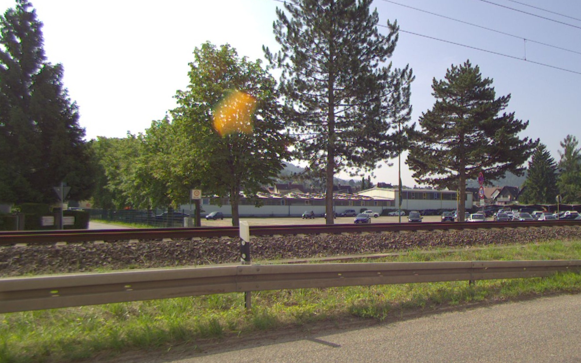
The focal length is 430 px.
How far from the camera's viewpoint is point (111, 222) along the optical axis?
5125 centimetres

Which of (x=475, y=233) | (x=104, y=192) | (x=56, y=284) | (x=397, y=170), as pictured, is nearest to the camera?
(x=56, y=284)

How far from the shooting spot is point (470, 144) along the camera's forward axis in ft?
103

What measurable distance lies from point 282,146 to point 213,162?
4.73m

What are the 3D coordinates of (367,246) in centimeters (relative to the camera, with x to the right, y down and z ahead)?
(188, 151, 1028)

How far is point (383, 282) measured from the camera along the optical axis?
615 cm

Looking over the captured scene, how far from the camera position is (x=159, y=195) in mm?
41414

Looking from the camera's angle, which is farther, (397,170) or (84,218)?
(397,170)

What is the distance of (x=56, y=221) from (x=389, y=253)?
22213mm

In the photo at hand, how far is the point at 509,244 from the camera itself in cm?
1075

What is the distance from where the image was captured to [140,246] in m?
8.82

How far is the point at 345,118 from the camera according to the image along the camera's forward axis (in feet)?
85.5

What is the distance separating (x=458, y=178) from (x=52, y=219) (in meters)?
27.6

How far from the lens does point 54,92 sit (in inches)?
1136

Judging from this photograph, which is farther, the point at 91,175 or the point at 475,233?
the point at 91,175

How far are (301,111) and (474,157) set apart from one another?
58.5ft

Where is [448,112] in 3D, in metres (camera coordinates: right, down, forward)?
(12.64, -5.31, 33.60)

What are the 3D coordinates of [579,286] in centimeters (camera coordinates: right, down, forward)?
(514, 180, 715)

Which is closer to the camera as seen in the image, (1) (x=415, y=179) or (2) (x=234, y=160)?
(2) (x=234, y=160)

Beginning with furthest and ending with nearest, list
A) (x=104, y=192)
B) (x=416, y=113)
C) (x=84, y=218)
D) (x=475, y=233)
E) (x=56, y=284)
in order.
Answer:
1. (x=104, y=192)
2. (x=416, y=113)
3. (x=84, y=218)
4. (x=475, y=233)
5. (x=56, y=284)

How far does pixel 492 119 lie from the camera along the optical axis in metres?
30.0

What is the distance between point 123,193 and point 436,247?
50.2 m

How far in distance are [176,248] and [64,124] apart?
23234 mm
